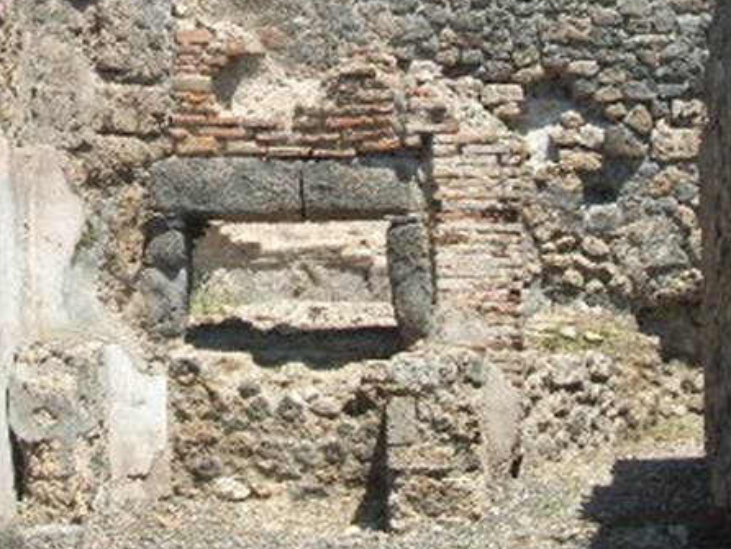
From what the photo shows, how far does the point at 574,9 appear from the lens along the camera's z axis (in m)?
11.5

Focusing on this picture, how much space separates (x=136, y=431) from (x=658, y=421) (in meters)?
3.15

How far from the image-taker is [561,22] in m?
11.5

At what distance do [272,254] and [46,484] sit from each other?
754 centimetres

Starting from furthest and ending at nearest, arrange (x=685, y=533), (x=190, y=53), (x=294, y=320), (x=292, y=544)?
1. (x=294, y=320)
2. (x=190, y=53)
3. (x=292, y=544)
4. (x=685, y=533)

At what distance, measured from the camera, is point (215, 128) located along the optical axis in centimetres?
1080

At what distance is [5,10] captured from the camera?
9621 millimetres

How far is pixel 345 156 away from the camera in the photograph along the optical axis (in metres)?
10.9

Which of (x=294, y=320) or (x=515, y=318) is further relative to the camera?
(x=294, y=320)

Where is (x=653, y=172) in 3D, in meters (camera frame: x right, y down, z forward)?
(1.62, -0.58, 11.66)

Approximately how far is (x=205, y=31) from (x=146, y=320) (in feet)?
5.16

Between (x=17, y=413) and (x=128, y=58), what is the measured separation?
2.18 m

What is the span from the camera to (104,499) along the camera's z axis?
9.81 m

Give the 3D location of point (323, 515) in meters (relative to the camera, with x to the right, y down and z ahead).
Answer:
(-0.21, 1.19, 10.10)

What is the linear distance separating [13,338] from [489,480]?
2.43 m

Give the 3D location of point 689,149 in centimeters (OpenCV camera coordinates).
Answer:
(181, -70, 1160)

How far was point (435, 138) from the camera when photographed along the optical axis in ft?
36.1

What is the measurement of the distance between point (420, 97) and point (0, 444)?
3237 millimetres

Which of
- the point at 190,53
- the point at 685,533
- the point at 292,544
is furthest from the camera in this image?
the point at 190,53

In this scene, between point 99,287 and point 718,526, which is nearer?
point 718,526

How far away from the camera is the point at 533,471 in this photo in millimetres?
10842

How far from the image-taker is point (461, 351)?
1013cm

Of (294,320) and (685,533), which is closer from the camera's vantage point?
(685,533)
